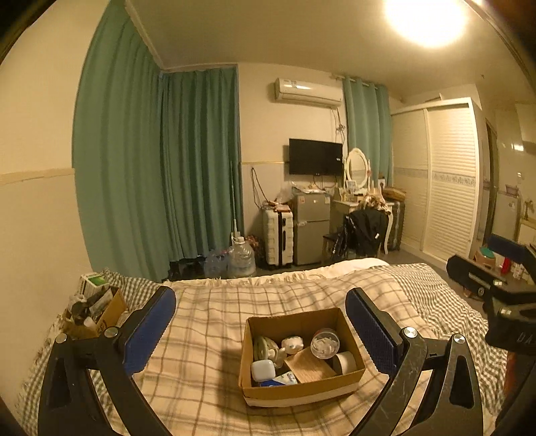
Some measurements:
<question>Is the white suitcase at <277, 234> less than 70 centimeters wide? Yes or no?</question>
<answer>yes</answer>
<question>Going from the white suitcase at <277, 234> to the small fridge at <309, 228>, what are the camera-frame left/right, up/down and forward/back distances? Report lengths in centimeters.</question>
<answer>35.7 centimeters to the right, 6.6 centimeters up and 7.0 centimeters forward</answer>
<question>From the camera's point of view, does the white suitcase at <277, 234> need to move closer or farther to get to the white jar?</question>
<answer>closer</answer>
<question>Does the white suitcase at <277, 234> have to move farther from or closer to the camera to get to the open cardboard box at <301, 385>?</question>
<answer>closer</answer>
<question>Relative to the white jar, is the white earbud case at <263, 370> on the left or the right in the image?</question>
<answer>left</answer>
